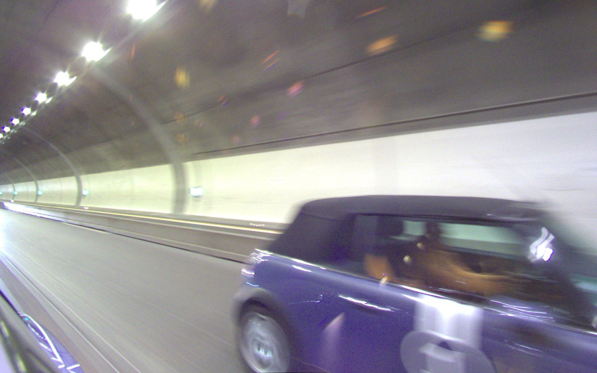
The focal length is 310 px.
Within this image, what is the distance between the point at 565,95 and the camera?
6.86 metres

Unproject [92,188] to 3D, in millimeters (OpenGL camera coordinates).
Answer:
(-18869, -296, -29013)

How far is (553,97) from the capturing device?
22.8ft

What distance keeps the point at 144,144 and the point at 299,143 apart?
12143mm

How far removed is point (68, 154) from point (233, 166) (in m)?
23.1

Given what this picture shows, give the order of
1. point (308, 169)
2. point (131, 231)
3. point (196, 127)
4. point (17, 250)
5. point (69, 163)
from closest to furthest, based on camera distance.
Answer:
1. point (17, 250)
2. point (131, 231)
3. point (308, 169)
4. point (196, 127)
5. point (69, 163)

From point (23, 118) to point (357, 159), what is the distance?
93.6 ft

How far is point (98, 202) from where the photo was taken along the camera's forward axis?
27586 millimetres

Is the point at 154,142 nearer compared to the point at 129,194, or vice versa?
the point at 154,142

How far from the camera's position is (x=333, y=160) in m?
11.2

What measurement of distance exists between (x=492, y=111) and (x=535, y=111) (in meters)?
0.86

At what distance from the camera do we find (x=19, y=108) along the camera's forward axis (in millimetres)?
22850

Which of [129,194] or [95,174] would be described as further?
[95,174]

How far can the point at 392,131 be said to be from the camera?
9528mm

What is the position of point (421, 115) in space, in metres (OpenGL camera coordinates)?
(3.65, 1.93, -8.86)

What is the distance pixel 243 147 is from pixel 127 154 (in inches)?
477

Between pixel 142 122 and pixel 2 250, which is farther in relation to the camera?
pixel 142 122

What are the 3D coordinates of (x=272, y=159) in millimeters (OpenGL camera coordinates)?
(-895, 1080, -13148)

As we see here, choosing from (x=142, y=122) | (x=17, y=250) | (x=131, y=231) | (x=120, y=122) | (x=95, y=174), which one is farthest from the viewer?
(x=95, y=174)

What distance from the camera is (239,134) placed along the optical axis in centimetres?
1380

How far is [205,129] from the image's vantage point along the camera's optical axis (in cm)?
1496

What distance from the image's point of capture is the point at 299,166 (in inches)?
484

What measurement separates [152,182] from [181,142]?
560 cm
